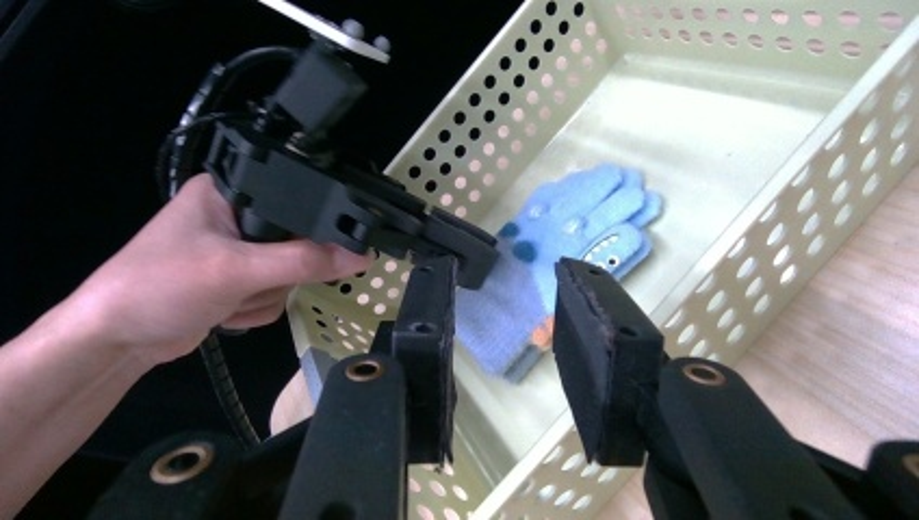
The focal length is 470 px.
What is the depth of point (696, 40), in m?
0.273
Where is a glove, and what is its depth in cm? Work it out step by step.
Position in the image: (586, 213)
Edges: (464, 346), (638, 176)
Size in pixels = √((638 − 464)² + (346 − 176)²) = 243 px
Actual size ≈ 13.6 cm
Depth = focal length × actual size / size in pixels = 470 × 13.6 / 243 = 26.3 cm
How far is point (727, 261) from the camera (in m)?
0.149
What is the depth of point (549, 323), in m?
0.238
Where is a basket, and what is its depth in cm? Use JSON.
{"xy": [748, 96], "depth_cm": 25.4}
